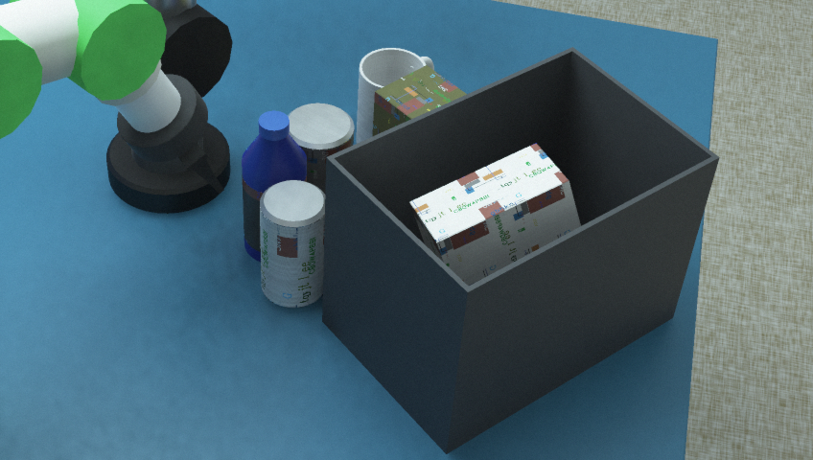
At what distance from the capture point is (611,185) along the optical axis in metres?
1.40

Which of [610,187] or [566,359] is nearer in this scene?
[566,359]

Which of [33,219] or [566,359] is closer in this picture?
[566,359]

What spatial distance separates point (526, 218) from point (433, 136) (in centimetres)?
13.9

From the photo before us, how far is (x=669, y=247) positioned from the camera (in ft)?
4.30

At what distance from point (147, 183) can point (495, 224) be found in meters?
0.43

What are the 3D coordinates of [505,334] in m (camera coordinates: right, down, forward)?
(0.087, 0.092, 1.206)

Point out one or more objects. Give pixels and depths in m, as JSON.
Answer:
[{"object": "can", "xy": [292, 243], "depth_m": 1.324}]

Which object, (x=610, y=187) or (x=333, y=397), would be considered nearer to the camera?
(x=333, y=397)

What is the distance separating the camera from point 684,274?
136.7 cm

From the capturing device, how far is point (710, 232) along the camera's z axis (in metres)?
2.59

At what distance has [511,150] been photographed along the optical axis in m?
1.40

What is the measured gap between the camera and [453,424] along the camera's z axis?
49.08 inches

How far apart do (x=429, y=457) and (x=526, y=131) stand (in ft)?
1.15

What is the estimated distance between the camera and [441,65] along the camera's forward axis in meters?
1.70

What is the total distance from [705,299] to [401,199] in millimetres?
1265

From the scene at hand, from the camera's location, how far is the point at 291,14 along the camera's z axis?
175.3 centimetres

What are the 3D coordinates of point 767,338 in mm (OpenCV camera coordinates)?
(632, 191, 2407)
